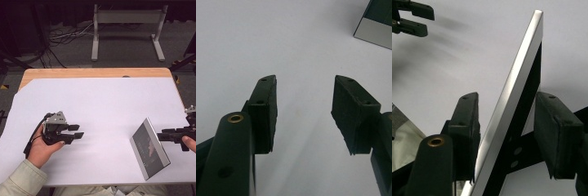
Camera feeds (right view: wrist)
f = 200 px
> Would the spot at pixel (436, 172) be farther from the viewpoint than the spot at pixel (582, 37)? Return a boolean.
false
> Report the depth value at the spot at pixel (486, 7). (in centimetres)
38.9cm
> Which one is farther, camera-wise: the spot at pixel (483, 60) or the spot at pixel (401, 106)?
the spot at pixel (401, 106)
> From where this photo was taken, how far away is the spot at pixel (408, 73) (centimetres)?
42.4cm
> Can you measure the spot at pixel (486, 7) to the spot at pixel (582, 37) (centimetres)?
20.1cm
> The spot at pixel (470, 21) — depth (centimetres)?
39.6cm
> Roughly how far is the spot at pixel (401, 106) from the spot at pixel (408, 73) in the actual scene (centimetres)?
7.4cm
